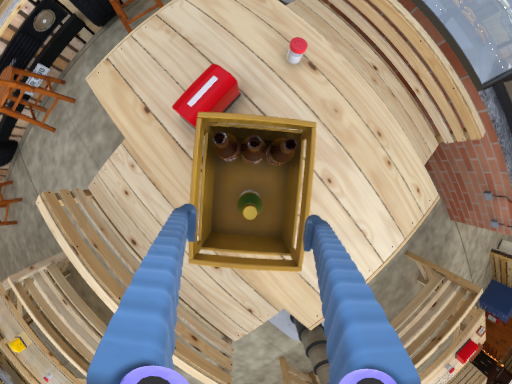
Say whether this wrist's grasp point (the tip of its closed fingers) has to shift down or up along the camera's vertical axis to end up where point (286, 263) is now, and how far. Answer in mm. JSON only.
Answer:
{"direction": "down", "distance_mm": 99}

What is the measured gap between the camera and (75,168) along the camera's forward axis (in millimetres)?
1374

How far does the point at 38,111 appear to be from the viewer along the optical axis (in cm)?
130.2

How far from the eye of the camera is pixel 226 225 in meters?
0.635

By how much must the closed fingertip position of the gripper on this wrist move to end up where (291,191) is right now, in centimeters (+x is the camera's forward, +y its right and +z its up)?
(25.8, 10.0, 5.0)

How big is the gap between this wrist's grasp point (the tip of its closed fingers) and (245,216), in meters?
0.107

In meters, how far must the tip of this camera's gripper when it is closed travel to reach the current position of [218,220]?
0.351

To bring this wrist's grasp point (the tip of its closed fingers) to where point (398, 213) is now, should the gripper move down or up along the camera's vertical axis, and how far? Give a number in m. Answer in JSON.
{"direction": "down", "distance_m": 0.029}

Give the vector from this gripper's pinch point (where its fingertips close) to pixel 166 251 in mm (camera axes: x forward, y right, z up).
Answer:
(-169, -51, 9)

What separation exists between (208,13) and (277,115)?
0.481 meters

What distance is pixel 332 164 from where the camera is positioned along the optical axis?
64.0 centimetres

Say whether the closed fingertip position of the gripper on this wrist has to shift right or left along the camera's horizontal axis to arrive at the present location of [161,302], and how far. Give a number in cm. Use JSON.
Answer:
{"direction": "left", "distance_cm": 3.1}

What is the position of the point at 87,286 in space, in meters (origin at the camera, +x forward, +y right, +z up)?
(1.455, -1.578, -0.885)

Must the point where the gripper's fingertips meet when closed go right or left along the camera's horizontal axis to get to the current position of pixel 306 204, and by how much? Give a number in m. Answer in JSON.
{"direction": "right", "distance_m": 0.104}

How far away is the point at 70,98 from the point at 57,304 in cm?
161.9

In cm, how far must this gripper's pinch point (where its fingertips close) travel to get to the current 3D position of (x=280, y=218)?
35.0

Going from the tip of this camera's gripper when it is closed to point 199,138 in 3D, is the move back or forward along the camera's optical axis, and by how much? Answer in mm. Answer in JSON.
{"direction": "forward", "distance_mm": 89}

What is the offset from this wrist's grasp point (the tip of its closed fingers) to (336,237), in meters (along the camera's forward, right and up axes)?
(-0.090, 0.091, 0.001)

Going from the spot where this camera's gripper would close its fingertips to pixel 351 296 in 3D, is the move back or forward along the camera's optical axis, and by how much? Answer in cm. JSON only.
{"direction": "back", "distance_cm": 20.6}

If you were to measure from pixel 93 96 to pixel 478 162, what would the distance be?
9.693 feet
